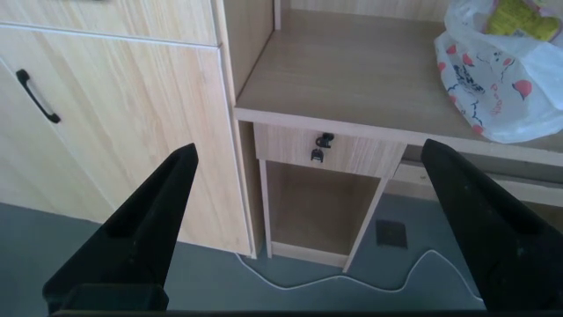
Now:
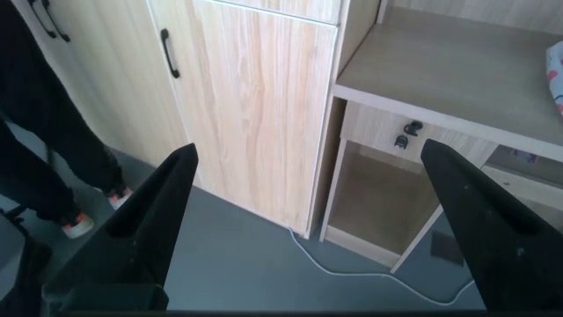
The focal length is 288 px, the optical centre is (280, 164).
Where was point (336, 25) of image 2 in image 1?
[217, 46]
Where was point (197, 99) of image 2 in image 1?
[90, 142]
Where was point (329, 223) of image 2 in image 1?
[272, 239]
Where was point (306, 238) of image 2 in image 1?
[254, 258]
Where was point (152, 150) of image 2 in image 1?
[60, 201]
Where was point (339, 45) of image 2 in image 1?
[228, 66]
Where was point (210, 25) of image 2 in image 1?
[76, 60]
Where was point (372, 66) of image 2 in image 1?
[273, 80]
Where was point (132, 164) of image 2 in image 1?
[45, 217]
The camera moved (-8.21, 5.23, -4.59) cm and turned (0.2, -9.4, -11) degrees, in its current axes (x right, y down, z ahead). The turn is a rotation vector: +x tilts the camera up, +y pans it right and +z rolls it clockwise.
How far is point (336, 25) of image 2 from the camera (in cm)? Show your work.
In image 1: (217, 46)
Lens distortion: small
Corrected for the turn = (217, 46) rotated by (-0.2, 9.4, 11) degrees = (288, 44)
Parallax in x = 288 - 336 = -48 px
Pixels from centre = 288 - 280 = 8 px
Depth = (focal length × move right - pixels from centre × move ahead) / parallax = (288 × (-8.21) - 8 × (-4.59)) / (-48) = (-2364.48 - (-36.72)) / (-48) = -2327.76 / (-48) = 48.5 cm
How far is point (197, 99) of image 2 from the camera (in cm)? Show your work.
In image 1: (90, 142)
Lens distortion: small
Corrected for the turn = (90, 142) rotated by (-0.2, 9.4, 11) degrees = (158, 116)
Parallax in x = 158 - 197 = -39 px
Pixels from centre = 158 - 280 = -122 px
Depth = (focal length × move right - pixels from centre × move ahead) / parallax = (288 × (-8.21) - (-122) × (-4.59)) / (-39) = (-2364.48 - 559.98) / (-39) = -2924.46 / (-39) = 75.0 cm
